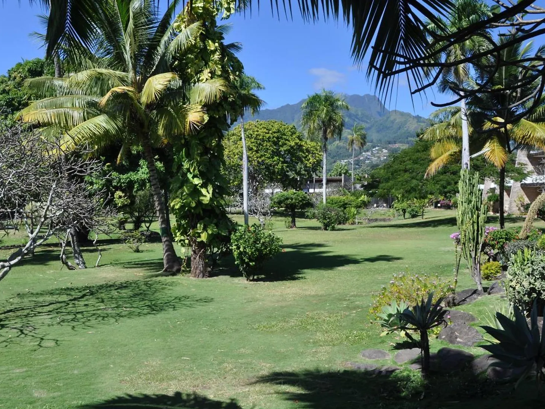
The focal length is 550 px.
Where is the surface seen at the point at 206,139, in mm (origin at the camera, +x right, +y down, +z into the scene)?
(-1894, -1880, 15738)

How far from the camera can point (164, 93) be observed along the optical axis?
16.2m

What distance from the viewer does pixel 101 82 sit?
1678 cm

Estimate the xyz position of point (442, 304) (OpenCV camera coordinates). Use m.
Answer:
(3.16, 1.86, 10.31)

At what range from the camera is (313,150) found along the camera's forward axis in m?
54.9

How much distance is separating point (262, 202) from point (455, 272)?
2704 centimetres

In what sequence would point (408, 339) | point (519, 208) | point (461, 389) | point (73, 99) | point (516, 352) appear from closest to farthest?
point (516, 352) → point (461, 389) → point (408, 339) → point (73, 99) → point (519, 208)

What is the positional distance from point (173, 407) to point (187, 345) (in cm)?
290

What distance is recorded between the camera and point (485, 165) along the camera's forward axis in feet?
113

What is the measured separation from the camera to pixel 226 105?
1587cm

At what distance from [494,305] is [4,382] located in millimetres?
7738

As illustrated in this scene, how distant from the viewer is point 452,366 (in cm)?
663

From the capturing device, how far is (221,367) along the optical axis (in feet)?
24.7

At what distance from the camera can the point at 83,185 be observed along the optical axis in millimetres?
13967

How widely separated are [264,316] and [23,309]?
5.22 meters

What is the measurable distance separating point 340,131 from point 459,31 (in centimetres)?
4517

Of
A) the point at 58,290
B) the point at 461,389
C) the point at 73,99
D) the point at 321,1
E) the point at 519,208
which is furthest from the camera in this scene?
the point at 519,208

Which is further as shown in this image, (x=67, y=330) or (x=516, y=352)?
(x=67, y=330)

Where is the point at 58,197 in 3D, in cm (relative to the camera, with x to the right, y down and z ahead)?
(-461, -16, 1166)

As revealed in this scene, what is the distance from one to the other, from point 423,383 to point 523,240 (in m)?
8.61

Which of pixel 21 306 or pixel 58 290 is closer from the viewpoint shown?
pixel 21 306

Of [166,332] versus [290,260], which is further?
[290,260]

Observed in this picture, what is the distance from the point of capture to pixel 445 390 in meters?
5.94
